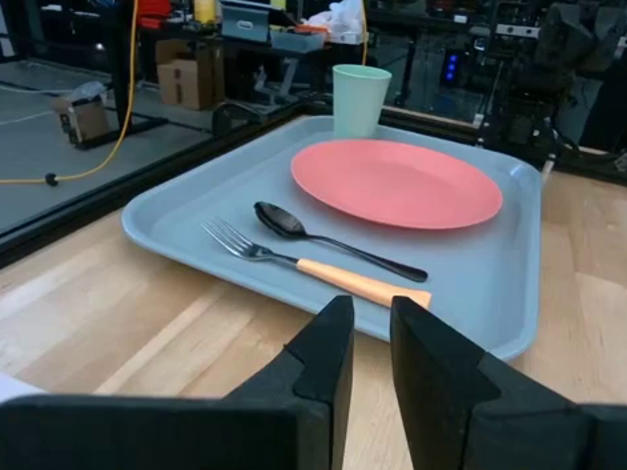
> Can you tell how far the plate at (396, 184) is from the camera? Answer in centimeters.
53.5 centimeters
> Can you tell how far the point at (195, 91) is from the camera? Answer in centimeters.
343.1 centimeters
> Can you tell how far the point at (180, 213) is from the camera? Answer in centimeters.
43.8 centimeters
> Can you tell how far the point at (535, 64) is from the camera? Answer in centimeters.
54.7 centimeters
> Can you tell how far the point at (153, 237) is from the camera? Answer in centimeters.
39.7 centimeters
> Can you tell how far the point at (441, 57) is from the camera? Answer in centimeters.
414.3 centimeters
